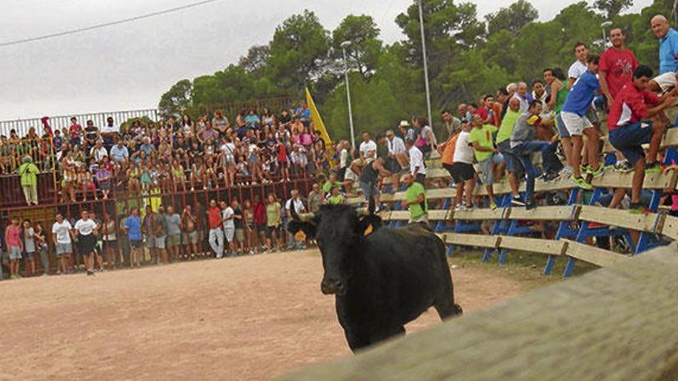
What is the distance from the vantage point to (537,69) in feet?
212

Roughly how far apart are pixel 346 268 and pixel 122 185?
2459 centimetres

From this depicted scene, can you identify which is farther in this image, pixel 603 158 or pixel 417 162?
pixel 417 162

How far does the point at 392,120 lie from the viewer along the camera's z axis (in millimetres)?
60560

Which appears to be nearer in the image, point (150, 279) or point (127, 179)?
point (150, 279)

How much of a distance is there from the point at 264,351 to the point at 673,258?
26.2 feet

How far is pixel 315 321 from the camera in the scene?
11001mm

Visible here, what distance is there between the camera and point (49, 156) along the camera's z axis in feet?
104

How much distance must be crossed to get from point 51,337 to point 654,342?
12039mm

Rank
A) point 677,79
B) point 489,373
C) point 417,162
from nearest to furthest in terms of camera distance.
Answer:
1. point 489,373
2. point 677,79
3. point 417,162

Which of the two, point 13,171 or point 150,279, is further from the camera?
point 13,171

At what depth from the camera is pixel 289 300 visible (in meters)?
13.5

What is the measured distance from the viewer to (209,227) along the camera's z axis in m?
28.7

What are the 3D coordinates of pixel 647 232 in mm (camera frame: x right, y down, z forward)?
(3645, 491, 9495)

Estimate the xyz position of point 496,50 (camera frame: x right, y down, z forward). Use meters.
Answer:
(13.78, -12.24, 70.21)

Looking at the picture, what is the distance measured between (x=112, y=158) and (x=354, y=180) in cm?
1098

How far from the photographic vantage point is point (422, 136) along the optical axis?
2033 centimetres

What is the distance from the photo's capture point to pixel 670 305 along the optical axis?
126cm

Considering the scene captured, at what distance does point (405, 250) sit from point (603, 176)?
4817 millimetres

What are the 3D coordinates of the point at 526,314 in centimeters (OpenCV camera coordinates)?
(24, 16, 104)

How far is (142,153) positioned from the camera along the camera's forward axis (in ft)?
100

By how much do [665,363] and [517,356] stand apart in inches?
11.4

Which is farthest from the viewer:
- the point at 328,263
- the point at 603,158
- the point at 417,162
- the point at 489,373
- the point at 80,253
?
the point at 80,253
